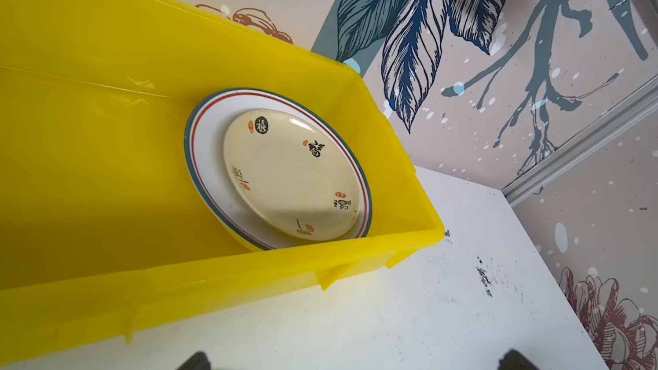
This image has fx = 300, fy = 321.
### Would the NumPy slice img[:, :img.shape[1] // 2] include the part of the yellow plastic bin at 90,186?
yes

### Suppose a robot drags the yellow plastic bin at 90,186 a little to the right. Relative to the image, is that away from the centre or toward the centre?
toward the centre

